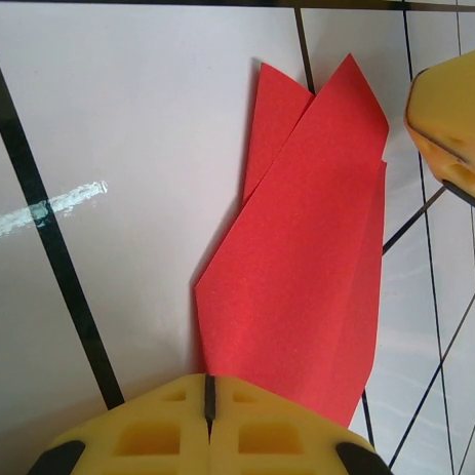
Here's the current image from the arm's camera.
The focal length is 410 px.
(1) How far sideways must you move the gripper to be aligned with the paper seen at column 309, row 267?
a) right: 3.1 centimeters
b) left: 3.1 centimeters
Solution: a
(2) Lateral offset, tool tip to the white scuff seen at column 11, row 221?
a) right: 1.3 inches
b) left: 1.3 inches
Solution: b
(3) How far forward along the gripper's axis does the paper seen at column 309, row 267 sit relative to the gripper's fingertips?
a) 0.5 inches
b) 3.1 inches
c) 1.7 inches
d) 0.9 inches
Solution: c
